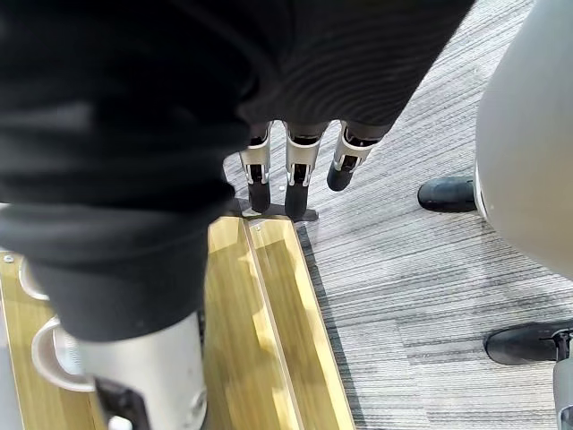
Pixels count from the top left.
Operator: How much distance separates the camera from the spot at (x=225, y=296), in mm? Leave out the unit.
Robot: 444
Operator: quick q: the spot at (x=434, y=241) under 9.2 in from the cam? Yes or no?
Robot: No
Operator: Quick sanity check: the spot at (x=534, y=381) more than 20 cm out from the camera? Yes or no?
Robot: Yes
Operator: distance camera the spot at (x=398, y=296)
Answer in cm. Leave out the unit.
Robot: 57.0
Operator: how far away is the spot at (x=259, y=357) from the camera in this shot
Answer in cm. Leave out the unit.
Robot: 41.8
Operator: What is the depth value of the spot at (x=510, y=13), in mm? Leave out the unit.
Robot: 468
